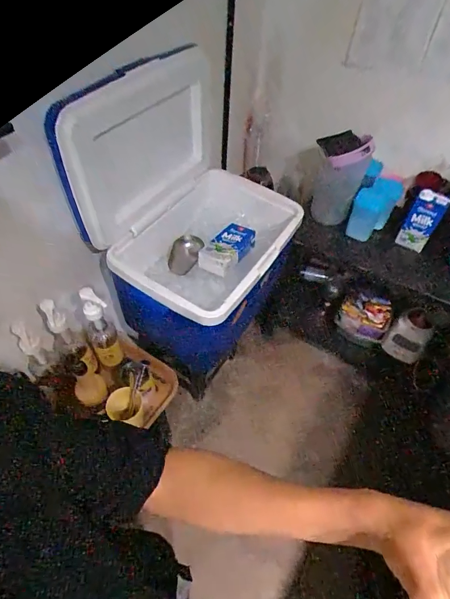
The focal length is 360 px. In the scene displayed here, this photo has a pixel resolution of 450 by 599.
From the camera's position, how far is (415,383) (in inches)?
54.12

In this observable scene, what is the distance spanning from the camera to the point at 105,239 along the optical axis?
2.900 feet

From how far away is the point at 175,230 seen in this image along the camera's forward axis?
106.2cm

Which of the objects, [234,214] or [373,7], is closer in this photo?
[373,7]

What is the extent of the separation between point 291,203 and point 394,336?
699mm

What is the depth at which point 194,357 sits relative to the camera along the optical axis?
1.28 metres

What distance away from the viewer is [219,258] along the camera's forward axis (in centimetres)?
102.2

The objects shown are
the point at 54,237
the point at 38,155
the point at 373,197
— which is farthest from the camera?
the point at 373,197

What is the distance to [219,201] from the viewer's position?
3.712 ft

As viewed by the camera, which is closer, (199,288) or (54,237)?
(54,237)

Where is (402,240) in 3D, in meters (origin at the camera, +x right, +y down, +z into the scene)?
(0.607, -0.201, 1.235)

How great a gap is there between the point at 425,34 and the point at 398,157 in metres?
0.32

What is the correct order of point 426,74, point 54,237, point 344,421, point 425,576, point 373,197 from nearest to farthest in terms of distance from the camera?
point 425,576
point 54,237
point 426,74
point 373,197
point 344,421

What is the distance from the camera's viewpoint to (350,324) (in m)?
1.49

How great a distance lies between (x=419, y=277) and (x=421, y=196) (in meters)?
0.34

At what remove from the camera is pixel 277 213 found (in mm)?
1183

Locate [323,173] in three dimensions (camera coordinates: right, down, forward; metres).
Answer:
(0.324, -0.418, 1.194)

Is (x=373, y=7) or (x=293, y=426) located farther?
(x=293, y=426)

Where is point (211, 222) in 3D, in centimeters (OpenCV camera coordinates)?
(-4.2, -24.4, 113.9)

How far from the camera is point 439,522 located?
0.25 metres

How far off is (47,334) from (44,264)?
0.19 meters

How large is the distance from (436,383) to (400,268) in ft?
1.44

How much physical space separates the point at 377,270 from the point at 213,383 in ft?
2.52
